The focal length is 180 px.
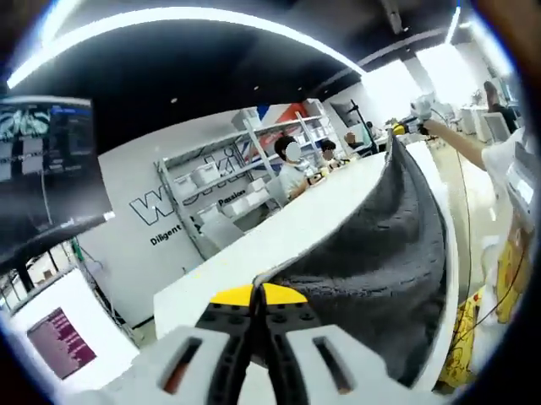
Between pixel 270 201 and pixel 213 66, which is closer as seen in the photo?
pixel 213 66

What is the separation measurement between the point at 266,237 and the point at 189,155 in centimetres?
201.4

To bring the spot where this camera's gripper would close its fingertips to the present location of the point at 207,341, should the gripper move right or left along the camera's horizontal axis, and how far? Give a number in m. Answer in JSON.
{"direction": "left", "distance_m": 0.019}

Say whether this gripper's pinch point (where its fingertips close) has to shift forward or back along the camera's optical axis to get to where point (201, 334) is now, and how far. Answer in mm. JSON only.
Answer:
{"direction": "back", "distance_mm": 72}

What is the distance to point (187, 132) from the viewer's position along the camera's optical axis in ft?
8.967

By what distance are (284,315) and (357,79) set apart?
275.81 inches

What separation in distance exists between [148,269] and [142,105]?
7.617ft

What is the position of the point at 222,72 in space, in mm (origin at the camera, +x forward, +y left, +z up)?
(2129, 637, 1990)

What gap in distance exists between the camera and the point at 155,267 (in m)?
2.135

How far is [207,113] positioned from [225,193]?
1614 mm

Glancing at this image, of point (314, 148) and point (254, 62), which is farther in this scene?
point (314, 148)

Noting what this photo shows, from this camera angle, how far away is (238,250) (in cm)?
100.6

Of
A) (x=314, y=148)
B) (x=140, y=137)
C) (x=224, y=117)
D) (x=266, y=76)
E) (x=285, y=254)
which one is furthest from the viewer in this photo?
(x=314, y=148)

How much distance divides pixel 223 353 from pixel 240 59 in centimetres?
298.7

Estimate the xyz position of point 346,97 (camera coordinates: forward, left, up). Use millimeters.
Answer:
(5162, -2979, 3867)

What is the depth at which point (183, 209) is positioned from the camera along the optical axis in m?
1.984

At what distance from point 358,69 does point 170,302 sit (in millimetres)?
5947

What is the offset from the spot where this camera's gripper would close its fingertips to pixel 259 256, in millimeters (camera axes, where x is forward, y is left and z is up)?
(683, 19, -200)

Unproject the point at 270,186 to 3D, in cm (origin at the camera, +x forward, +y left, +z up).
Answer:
(202.4, -7.2, 18.7)

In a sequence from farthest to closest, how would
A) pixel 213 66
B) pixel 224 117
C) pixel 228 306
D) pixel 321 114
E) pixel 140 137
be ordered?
pixel 321 114 → pixel 224 117 → pixel 140 137 → pixel 213 66 → pixel 228 306

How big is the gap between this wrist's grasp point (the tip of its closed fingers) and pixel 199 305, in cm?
64.2

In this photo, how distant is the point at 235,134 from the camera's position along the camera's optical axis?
258.1 cm

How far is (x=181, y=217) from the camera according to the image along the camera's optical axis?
2451 millimetres

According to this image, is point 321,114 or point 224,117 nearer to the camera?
point 224,117

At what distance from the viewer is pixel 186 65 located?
1584 mm

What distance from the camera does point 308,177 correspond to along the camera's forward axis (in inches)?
64.33

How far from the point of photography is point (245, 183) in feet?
10.746
